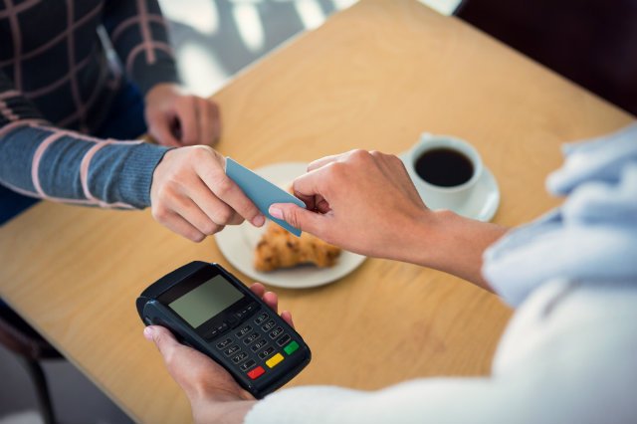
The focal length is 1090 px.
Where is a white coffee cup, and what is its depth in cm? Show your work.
Pixel: (439, 191)
Endpoints: (425, 133), (461, 211)
Span in pixels = sqrt((461 - 425)^2 + (211 - 133)^2) = 86 px
Real span ≈ 9.4 cm
Distance = focal length * real span / span in pixels = 1090 * 9.4 / 86 = 119.1 cm
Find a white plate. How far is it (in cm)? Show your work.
Pixel: (251, 236)
Endpoints: (255, 170), (324, 284)
Span in pixels = sqrt((324 - 255)^2 + (284 - 170)^2) = 133 px
Real span ≈ 14.6 cm
Distance = focal length * real span / span in pixels = 1090 * 14.6 / 133 = 119.7 cm
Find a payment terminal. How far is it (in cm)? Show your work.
Pixel: (225, 325)
Endpoints: (155, 282), (299, 371)
Span in pixels = sqrt((299 - 155)^2 + (371 - 282)^2) = 169 px
Real span ≈ 16.6 cm
Distance = focal length * real span / span in pixels = 1090 * 16.6 / 169 = 107.1 cm
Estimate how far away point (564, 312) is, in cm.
73.6
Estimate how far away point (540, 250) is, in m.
0.76
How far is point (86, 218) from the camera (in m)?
1.24
